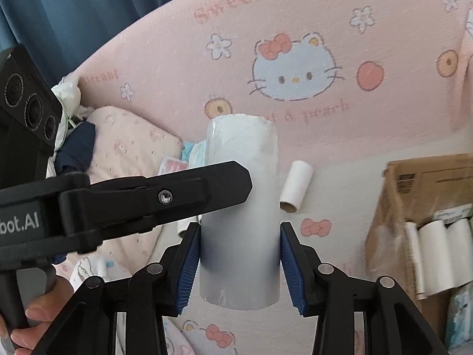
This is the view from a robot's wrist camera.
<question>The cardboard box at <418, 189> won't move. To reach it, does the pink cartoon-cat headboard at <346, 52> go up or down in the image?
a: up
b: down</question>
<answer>b</answer>
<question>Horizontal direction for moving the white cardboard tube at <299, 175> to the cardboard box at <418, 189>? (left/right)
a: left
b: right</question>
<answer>b</answer>
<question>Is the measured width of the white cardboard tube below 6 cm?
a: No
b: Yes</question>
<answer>b</answer>
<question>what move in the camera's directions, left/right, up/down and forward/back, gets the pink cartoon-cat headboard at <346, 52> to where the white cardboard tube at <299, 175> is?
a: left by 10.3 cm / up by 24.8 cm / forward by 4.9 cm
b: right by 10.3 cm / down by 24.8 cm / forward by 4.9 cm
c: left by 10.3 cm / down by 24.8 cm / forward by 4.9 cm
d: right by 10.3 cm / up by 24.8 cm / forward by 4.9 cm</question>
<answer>c</answer>
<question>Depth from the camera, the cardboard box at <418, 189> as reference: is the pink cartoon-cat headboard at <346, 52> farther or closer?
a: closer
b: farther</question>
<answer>b</answer>
